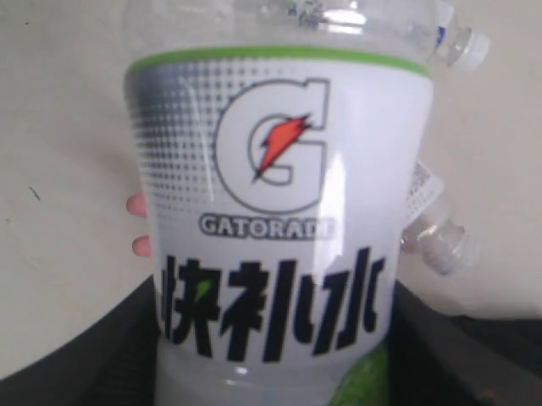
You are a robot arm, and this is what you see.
Question: does point (525, 122) sit closer to the lens than point (118, 357) does
(Y/N)
Answer: N

Question: Please tell me the depth of point (368, 152) as seen from the camera. In m, please.
Answer: Approximately 0.072 metres

Question: Give me the depth of point (24, 167). In m, please.
Answer: Approximately 0.367 metres

Question: Please tell me the depth of point (63, 98) as seen from the camera. In m, please.
Answer: Approximately 0.369 metres

